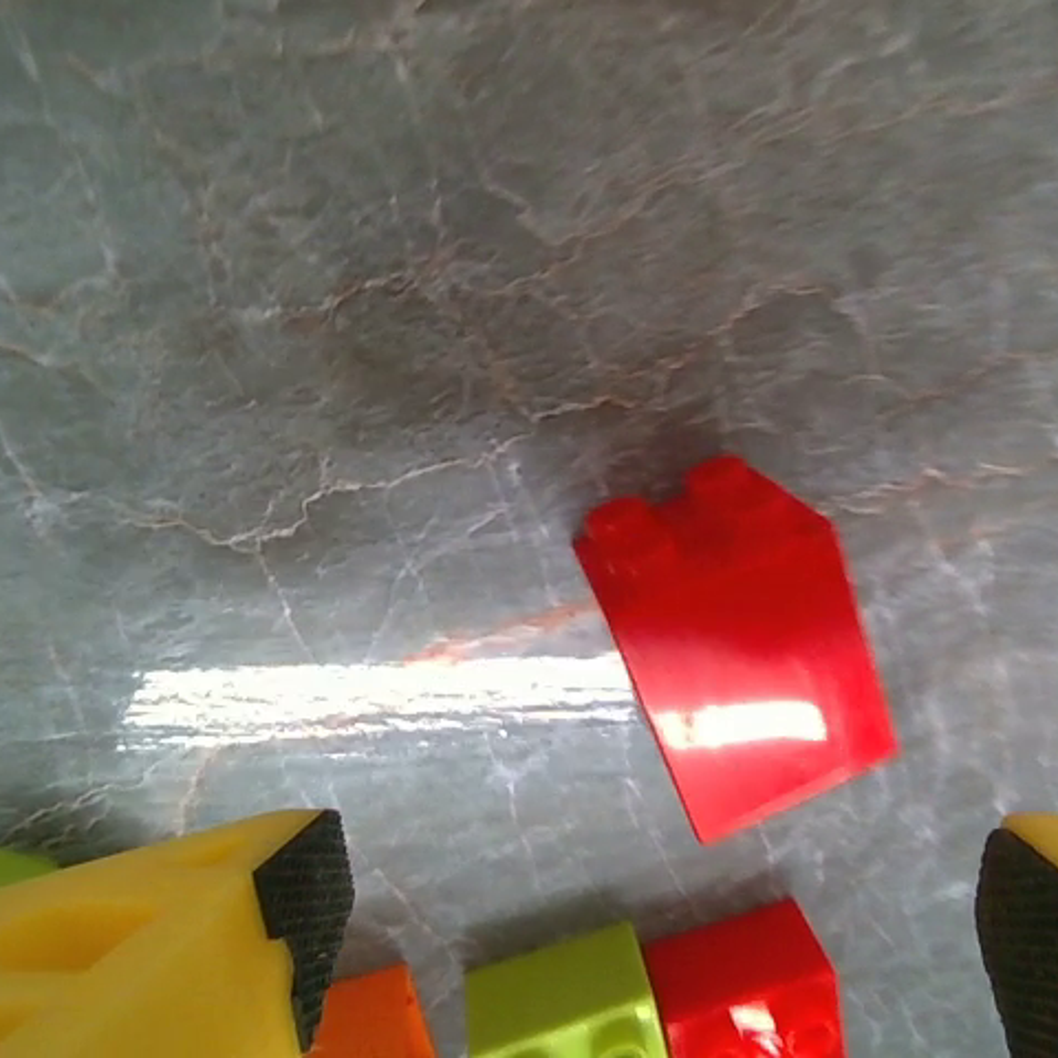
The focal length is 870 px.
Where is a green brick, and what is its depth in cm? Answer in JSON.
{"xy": [565, 1006], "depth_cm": 14.5}
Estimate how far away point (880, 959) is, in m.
0.180
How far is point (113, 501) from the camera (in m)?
0.118
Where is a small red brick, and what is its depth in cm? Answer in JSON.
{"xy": [757, 992], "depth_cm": 15.1}
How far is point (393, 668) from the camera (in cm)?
13.5
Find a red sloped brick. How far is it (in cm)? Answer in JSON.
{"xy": [737, 673], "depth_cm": 11.2}
